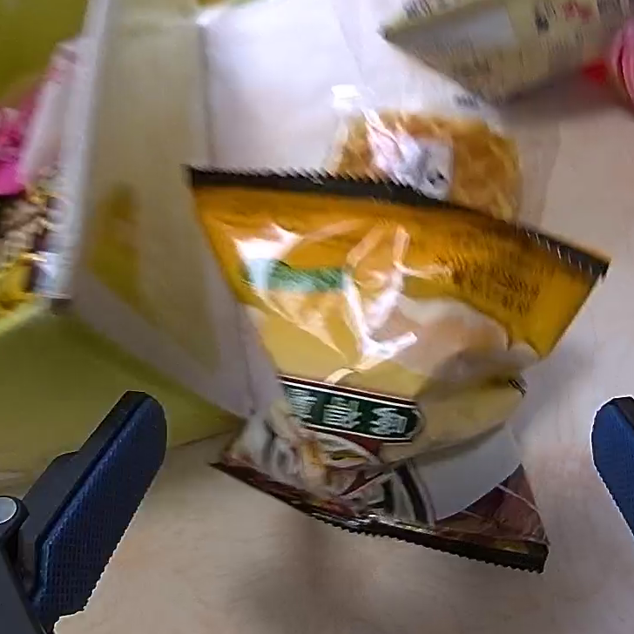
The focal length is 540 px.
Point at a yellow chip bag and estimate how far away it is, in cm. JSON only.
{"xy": [403, 313], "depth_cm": 13.5}
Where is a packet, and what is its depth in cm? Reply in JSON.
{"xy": [451, 151], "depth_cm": 23.3}
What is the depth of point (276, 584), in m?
0.18
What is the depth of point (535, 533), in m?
0.16
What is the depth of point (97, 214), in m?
0.12
